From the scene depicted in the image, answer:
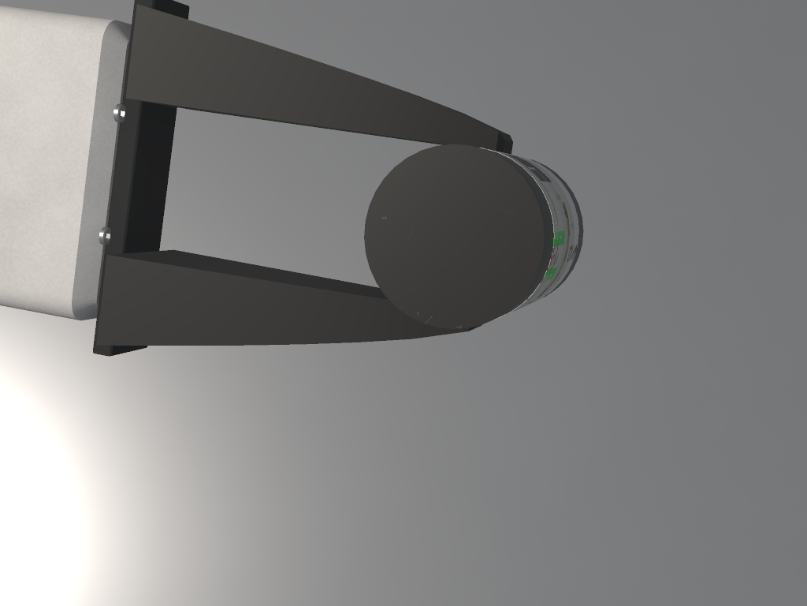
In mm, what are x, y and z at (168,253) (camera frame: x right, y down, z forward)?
(-69, -14, 381)

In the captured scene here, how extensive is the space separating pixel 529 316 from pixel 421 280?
8.95 inches

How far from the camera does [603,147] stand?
54.4 centimetres

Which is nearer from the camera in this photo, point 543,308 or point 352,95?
point 352,95

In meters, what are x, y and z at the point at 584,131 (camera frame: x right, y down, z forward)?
(0.076, -0.072, 0.546)

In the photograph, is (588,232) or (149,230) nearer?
(149,230)

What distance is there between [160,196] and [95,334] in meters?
0.045

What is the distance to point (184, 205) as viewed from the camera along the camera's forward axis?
21.23 inches

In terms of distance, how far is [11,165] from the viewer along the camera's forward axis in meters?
0.364

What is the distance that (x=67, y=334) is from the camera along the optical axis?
0.524m

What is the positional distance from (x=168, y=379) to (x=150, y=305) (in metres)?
0.169

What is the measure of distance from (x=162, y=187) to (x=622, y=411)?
217 mm

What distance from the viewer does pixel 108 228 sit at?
0.362m

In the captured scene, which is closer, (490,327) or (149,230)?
(149,230)

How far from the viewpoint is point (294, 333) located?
34.8 cm

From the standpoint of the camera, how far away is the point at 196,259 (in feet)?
1.230

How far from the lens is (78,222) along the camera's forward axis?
360mm

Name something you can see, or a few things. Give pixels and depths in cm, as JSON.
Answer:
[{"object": "bottle", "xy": [470, 234], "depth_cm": 29.7}]
